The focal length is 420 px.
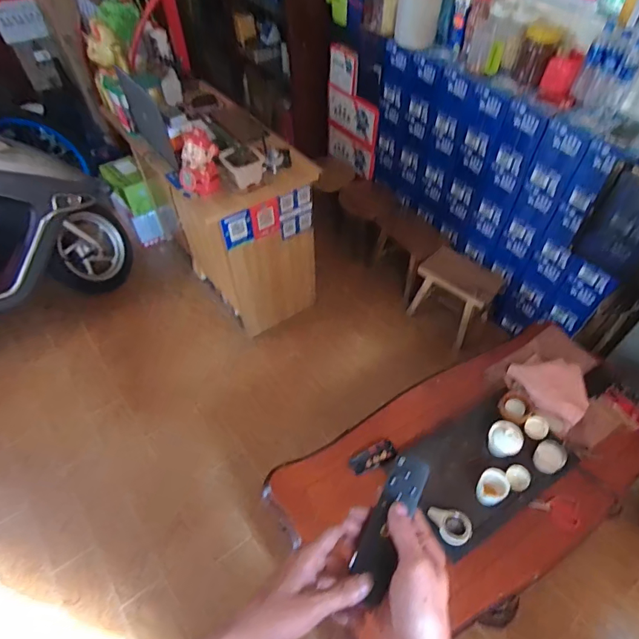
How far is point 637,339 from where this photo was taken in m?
1.381

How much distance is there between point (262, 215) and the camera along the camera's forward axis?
1.669 metres

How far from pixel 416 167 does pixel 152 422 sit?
5.604 feet

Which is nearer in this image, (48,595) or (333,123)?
(48,595)

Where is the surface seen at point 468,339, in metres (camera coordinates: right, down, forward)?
(0.769, 0.111, 2.113)

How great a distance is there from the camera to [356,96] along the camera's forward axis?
7.321 feet

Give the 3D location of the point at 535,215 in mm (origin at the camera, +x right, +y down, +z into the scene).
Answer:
(869, -409, 1669)

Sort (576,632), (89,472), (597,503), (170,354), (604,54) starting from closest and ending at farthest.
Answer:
(597,503) → (576,632) → (604,54) → (89,472) → (170,354)

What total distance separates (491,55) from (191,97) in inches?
49.97

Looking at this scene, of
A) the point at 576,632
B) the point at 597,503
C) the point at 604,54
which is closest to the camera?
the point at 597,503

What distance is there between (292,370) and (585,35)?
67.53 inches

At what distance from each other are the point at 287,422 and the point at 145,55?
171.2 cm

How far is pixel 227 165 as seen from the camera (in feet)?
5.125

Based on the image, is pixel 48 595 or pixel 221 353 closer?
pixel 48 595

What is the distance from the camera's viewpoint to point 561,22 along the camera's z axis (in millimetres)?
1565

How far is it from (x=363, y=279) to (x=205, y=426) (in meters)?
1.100

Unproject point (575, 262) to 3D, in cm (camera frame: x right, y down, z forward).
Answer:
(99.3, -21.3, 159.2)

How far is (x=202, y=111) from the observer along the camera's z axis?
1921 millimetres

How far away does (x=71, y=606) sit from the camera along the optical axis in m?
1.394

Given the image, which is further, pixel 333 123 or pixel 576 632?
pixel 333 123

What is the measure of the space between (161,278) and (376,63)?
5.091ft

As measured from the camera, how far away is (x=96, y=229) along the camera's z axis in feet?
7.444

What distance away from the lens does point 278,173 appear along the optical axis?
1631 millimetres
